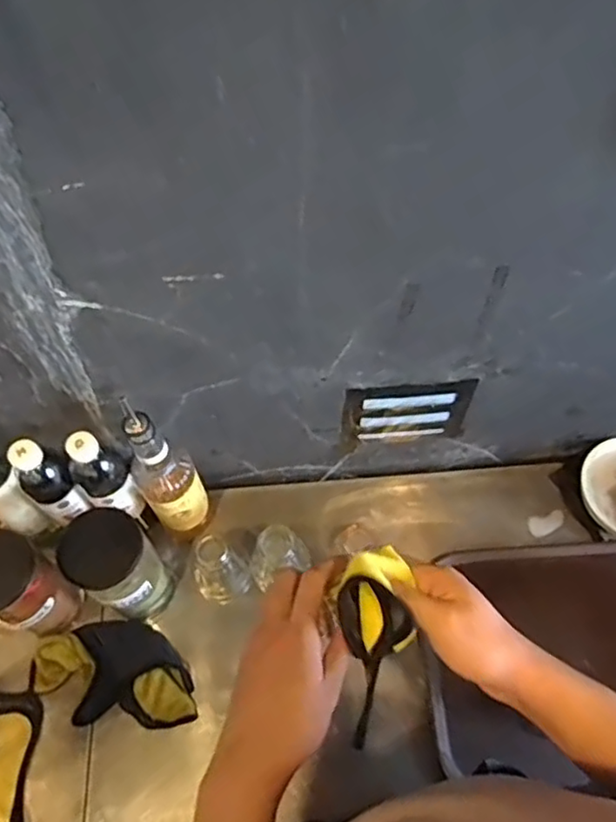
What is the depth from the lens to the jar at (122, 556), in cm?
78.0
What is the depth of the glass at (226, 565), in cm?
83.3
